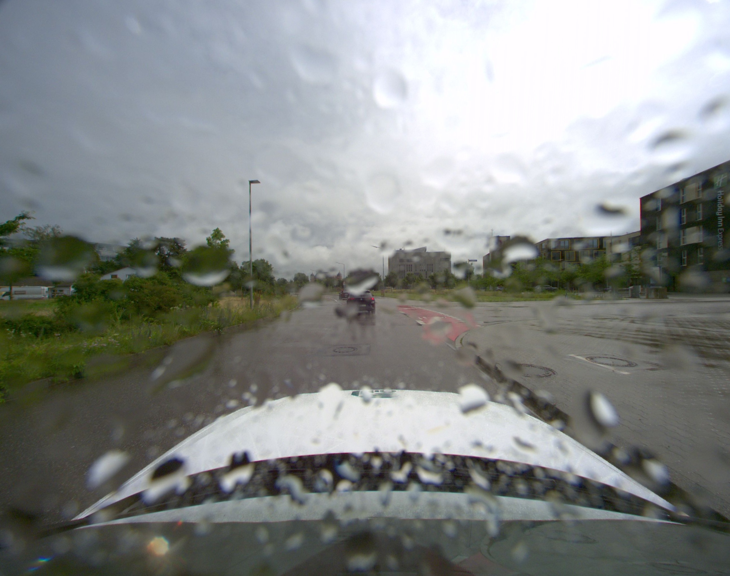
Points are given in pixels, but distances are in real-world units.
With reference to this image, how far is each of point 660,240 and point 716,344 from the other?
54766mm

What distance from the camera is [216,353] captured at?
398 inches

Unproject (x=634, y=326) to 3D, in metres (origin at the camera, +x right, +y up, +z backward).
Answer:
(9.17, -1.37, -9.47)

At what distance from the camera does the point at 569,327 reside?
940 centimetres

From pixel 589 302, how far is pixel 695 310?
7313 millimetres

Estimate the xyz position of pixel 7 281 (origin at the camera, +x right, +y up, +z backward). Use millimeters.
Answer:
(-46894, 570, -35353)

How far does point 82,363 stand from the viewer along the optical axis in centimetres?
534

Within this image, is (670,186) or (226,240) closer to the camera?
(670,186)

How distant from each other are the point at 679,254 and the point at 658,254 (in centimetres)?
649

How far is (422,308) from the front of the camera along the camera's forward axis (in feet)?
66.6

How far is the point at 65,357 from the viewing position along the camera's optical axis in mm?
5317

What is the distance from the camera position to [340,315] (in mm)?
15915

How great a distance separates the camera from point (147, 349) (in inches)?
274

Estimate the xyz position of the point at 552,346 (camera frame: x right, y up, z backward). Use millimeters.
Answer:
(4211, -1360, -6305)

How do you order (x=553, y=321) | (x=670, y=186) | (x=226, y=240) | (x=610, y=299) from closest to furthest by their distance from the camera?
(x=670, y=186), (x=553, y=321), (x=226, y=240), (x=610, y=299)

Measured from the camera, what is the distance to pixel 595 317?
13.7 meters

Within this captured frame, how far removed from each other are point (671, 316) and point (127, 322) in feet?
80.7

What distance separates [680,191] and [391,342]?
6.34 meters

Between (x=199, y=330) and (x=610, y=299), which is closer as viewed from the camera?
(x=199, y=330)

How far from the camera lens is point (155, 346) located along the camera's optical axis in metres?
7.28

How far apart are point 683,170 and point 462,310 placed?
54.5 feet

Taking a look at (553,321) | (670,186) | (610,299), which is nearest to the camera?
(670,186)

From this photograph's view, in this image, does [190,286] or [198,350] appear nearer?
[198,350]
